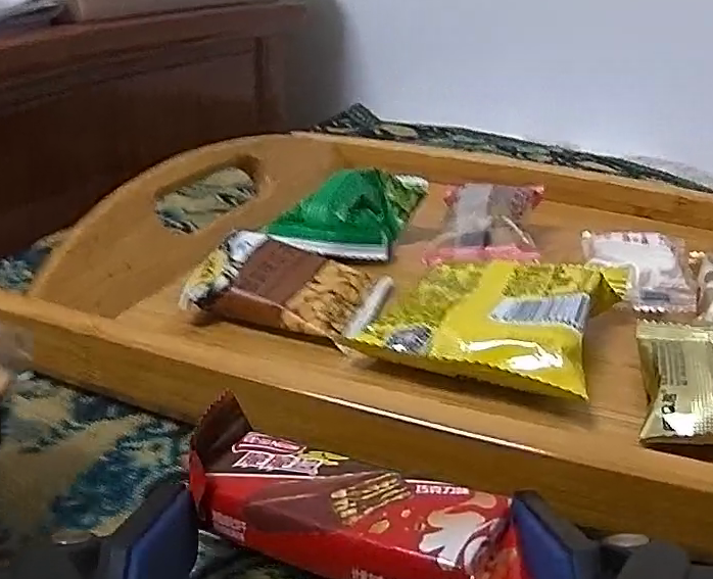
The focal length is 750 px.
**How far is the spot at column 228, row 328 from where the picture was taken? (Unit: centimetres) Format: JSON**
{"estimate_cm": 25.8}

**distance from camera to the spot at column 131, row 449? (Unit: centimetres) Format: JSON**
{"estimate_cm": 21.0}

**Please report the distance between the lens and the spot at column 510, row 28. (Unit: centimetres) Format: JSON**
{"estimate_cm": 61.6}

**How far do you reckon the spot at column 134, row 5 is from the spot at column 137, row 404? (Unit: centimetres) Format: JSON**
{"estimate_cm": 34.8}

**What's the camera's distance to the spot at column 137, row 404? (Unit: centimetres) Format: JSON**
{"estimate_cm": 22.4}

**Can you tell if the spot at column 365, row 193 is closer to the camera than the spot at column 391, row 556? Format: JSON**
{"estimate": false}

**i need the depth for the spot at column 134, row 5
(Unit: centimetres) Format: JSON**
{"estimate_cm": 47.4}

